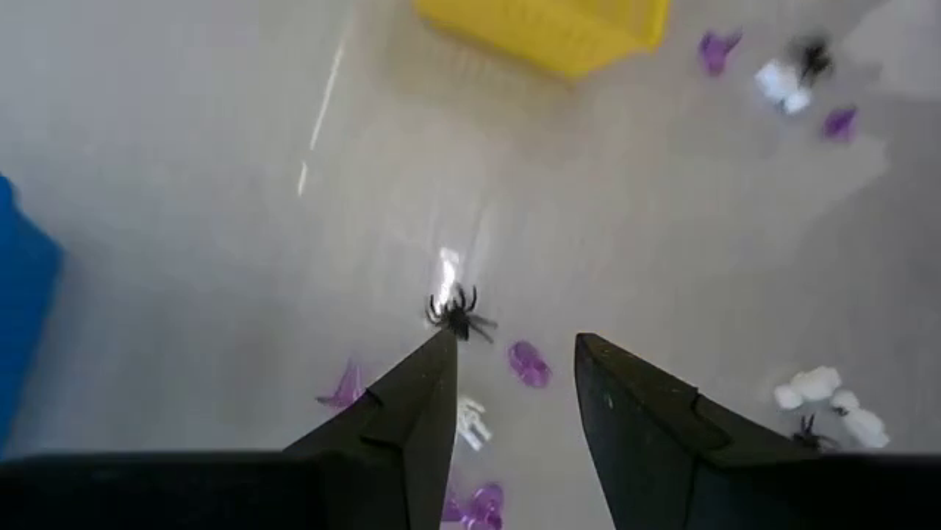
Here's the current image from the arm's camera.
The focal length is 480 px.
Query: How far is it from the fingertips to the black spider at (462, 312) in cm?
Result: 11.3
